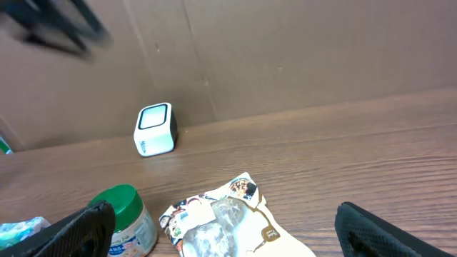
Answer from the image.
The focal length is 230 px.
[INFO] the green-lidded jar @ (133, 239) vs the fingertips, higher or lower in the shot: lower
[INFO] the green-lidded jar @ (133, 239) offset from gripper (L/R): left 11.5 centimetres
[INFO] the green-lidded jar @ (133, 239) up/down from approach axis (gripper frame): down 17.2 centimetres
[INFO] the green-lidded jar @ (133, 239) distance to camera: 28.4 centimetres
